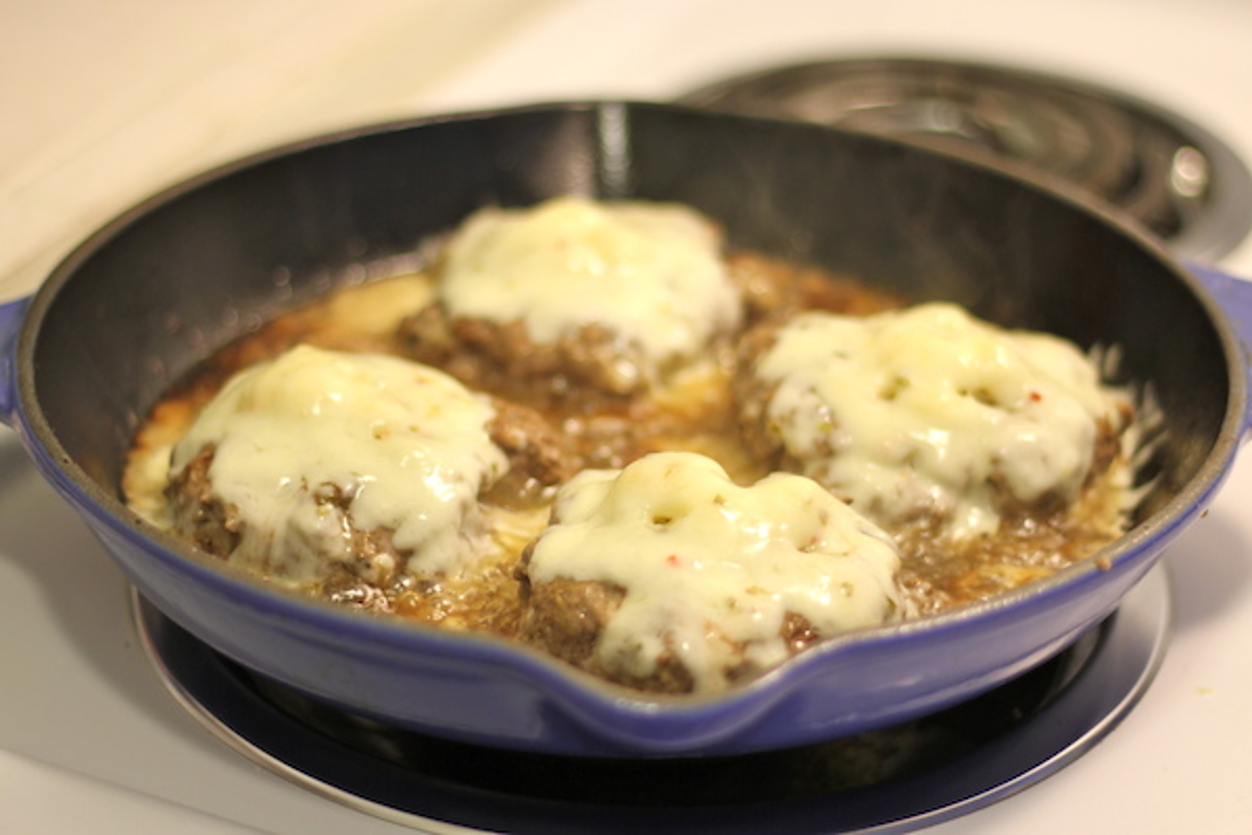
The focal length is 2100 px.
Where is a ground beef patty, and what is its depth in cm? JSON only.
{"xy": [942, 414], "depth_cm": 45.9}
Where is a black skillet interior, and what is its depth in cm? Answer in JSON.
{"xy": [602, 153], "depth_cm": 58.4}
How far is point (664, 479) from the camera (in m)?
0.416
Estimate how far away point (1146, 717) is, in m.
0.422
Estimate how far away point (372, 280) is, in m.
0.569
